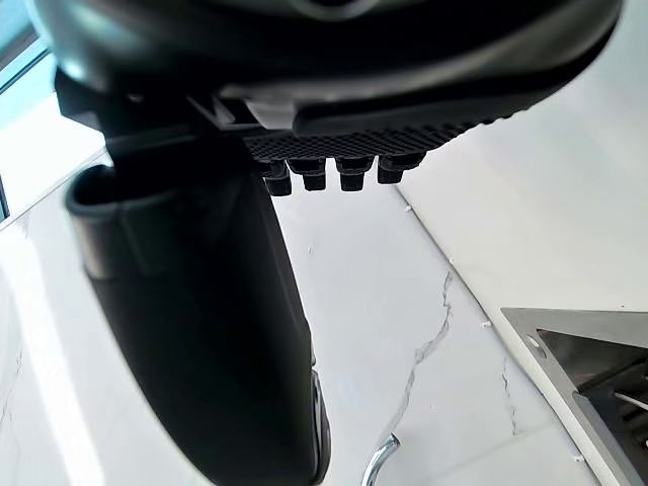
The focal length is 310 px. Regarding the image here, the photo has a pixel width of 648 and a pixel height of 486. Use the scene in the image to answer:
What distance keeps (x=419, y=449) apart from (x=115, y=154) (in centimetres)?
53.4

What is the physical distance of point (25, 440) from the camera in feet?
1.90

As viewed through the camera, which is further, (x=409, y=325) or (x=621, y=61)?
(x=409, y=325)

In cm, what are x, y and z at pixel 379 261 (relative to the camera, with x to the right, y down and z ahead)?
(8.4, 2.6, 51.8)

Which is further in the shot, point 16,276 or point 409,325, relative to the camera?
point 16,276

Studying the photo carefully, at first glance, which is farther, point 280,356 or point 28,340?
point 28,340

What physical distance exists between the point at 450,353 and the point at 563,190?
0.34 meters

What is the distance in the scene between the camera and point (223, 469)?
60 mm

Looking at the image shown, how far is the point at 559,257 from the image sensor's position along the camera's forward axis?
0.25 meters

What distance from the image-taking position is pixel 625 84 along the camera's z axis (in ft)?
0.41

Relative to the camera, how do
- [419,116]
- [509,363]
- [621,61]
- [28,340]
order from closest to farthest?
1. [419,116]
2. [621,61]
3. [509,363]
4. [28,340]

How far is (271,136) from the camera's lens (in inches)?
2.52

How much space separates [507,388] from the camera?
44.2cm

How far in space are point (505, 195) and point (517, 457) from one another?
0.38 metres

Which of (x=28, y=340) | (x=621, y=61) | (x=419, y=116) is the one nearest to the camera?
(x=419, y=116)

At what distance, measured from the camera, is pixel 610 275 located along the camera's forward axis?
200 millimetres

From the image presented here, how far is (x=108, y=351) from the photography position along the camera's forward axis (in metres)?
0.58

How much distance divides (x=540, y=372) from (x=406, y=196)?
326 millimetres

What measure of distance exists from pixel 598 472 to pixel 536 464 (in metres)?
0.08

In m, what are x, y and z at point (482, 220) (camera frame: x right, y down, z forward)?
(0.176, -0.030, 0.354)

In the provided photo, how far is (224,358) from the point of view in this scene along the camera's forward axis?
2.08 inches

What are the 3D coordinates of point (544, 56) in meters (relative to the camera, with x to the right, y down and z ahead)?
(0.031, -0.028, 0.045)

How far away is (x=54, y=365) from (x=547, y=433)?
85.8cm
